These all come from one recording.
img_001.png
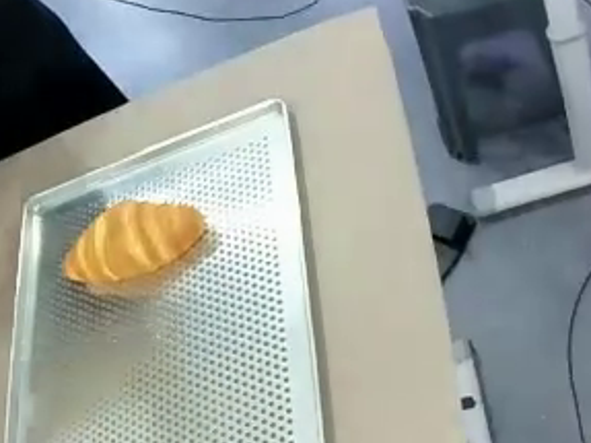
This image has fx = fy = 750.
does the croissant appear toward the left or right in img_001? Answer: Left
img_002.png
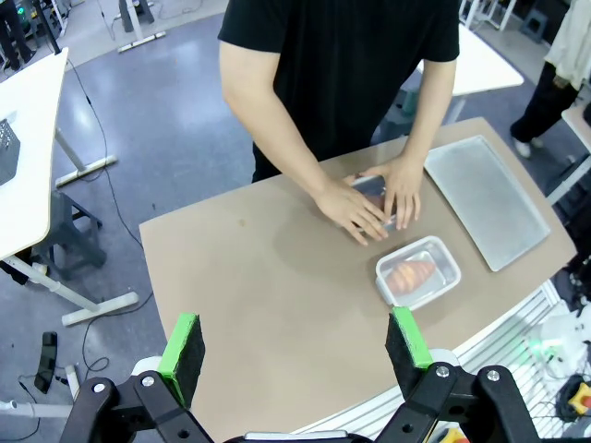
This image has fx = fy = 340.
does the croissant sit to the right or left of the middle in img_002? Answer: Right
